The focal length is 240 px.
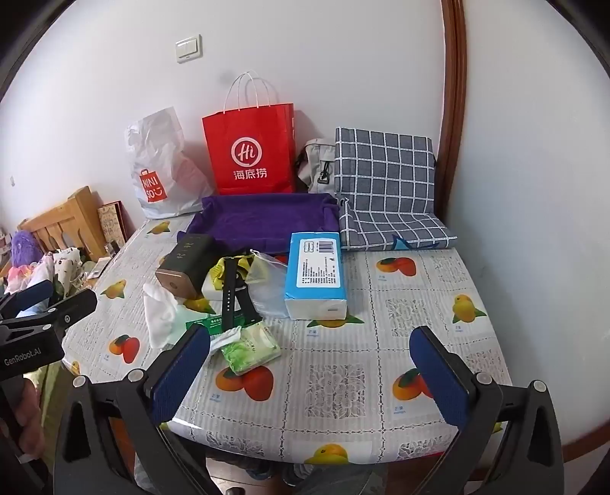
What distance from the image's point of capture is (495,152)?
1.351 ft

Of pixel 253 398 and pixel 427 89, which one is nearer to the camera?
pixel 253 398

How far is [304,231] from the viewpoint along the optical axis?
0.533 meters

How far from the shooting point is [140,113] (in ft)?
1.780

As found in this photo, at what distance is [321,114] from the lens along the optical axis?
0.602 metres

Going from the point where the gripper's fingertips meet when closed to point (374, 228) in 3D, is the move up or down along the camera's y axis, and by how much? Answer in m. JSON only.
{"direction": "up", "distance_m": 0.103}

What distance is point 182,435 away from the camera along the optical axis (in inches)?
8.47

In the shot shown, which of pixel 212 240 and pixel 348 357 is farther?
pixel 212 240

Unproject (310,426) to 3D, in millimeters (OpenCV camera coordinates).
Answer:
(1, 209, 238)

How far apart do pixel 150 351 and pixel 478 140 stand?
906mm

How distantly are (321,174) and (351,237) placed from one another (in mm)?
230

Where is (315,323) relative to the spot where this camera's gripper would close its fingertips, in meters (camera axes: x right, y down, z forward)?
(0.007, 0.064, 0.228)

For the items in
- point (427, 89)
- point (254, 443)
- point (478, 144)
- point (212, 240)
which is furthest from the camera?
point (427, 89)

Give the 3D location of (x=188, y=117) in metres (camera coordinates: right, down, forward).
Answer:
(-0.392, -0.455, 0.584)

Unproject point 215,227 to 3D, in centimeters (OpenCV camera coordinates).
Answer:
(-24.2, -7.9, 56.4)

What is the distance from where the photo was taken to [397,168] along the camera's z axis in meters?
0.535

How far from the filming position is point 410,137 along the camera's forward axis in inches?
20.34

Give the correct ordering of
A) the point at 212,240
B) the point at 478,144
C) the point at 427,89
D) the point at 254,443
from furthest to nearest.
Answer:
the point at 427,89
the point at 478,144
the point at 212,240
the point at 254,443

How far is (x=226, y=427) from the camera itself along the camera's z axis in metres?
0.230

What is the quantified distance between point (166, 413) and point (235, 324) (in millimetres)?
294

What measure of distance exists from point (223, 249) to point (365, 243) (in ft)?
0.965

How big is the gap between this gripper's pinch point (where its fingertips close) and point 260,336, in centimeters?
20.7

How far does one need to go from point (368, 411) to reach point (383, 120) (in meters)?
0.729

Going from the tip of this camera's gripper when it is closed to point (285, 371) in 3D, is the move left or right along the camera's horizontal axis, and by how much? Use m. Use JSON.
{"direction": "left", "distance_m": 0.035}

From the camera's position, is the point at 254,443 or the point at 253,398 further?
the point at 253,398

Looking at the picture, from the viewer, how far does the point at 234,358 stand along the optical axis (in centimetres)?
28.5

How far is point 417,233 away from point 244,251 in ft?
1.204
